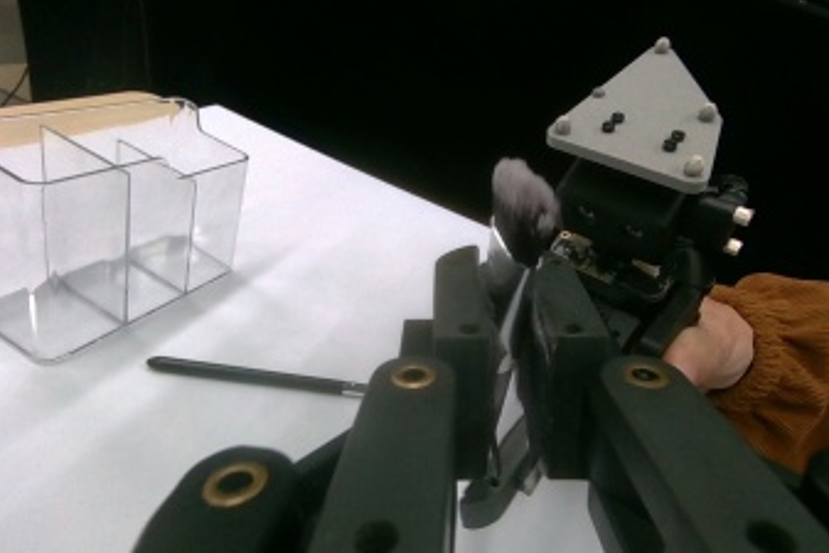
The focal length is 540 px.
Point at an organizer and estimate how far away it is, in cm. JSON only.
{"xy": [94, 190], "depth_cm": 23.4}
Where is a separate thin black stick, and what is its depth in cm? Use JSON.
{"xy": [163, 362], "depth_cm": 27.6}
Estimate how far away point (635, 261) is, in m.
0.20
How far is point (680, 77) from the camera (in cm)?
18.9
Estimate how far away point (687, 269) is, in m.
0.20
